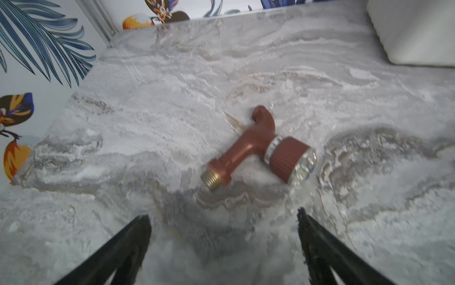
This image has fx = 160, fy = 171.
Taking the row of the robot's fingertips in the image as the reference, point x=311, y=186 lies above it.
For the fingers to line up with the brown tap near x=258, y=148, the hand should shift 3.5 cm to the right.
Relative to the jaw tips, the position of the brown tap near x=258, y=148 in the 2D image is higher.
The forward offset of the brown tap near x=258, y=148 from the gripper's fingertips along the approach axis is 7.6 cm.
